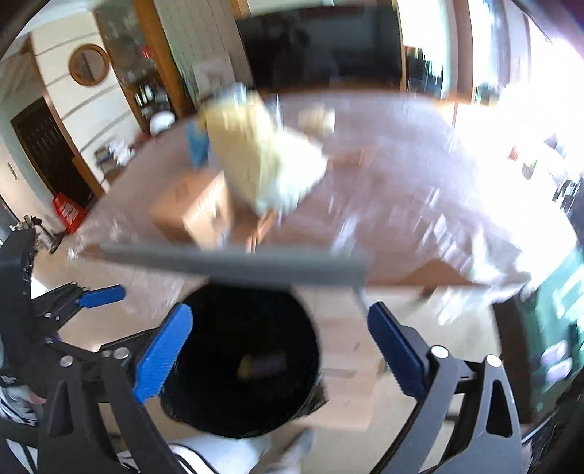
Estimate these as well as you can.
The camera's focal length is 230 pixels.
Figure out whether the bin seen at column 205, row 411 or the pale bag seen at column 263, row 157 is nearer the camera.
The pale bag is nearer.

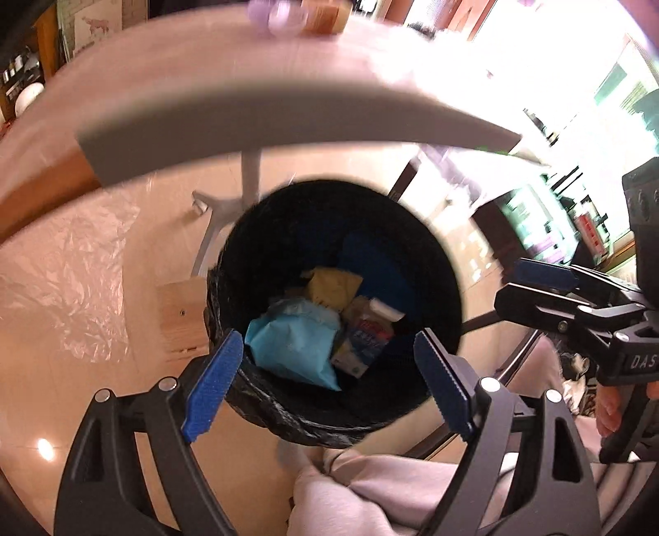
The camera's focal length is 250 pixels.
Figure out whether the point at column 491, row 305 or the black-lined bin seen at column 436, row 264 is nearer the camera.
The black-lined bin seen at column 436, row 264 is nearer.

